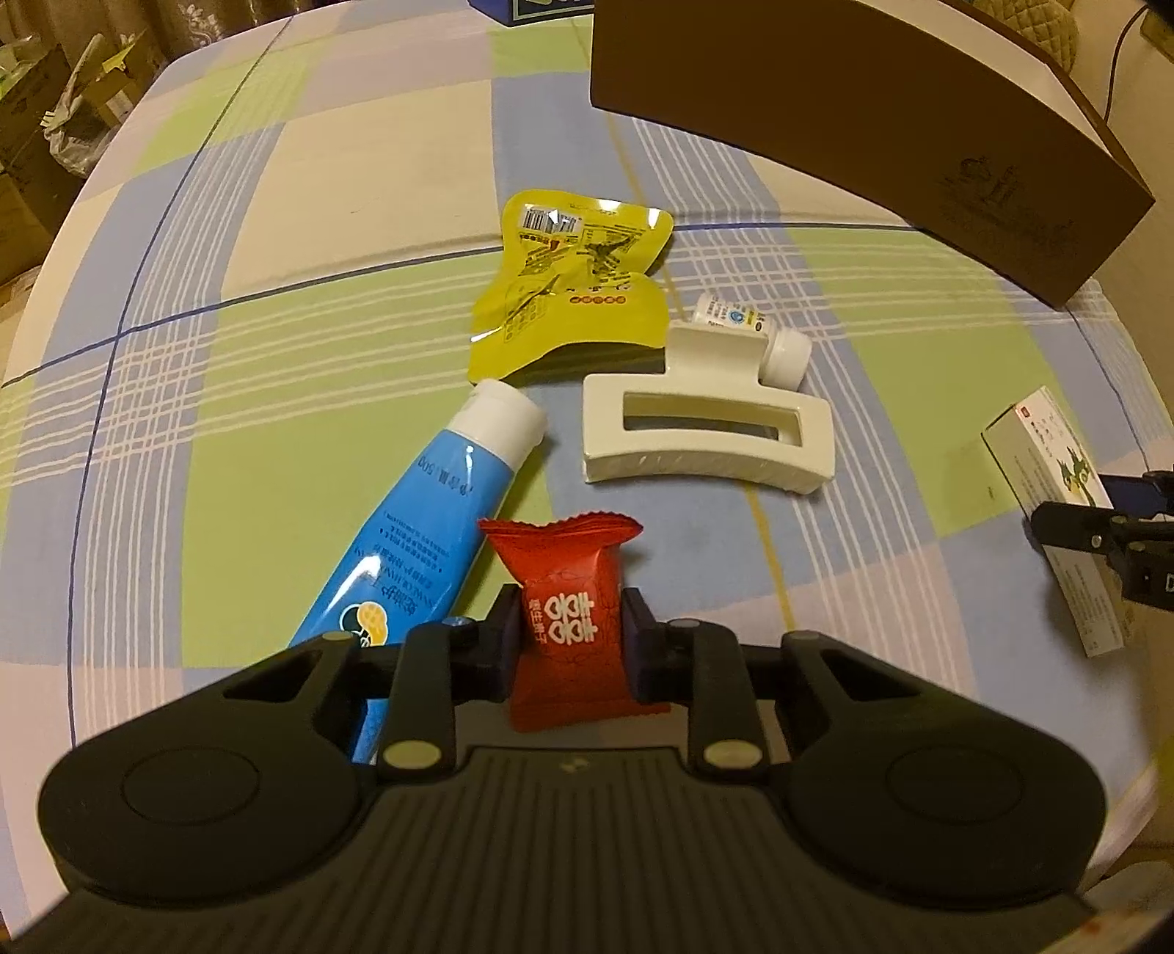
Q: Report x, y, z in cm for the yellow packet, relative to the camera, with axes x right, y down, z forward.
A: 0.1, -8.3, 20.7
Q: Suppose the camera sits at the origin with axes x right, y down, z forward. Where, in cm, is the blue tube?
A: -5.3, 3.3, 16.0
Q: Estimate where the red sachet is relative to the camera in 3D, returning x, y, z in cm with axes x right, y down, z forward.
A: -0.3, 2.6, 14.3
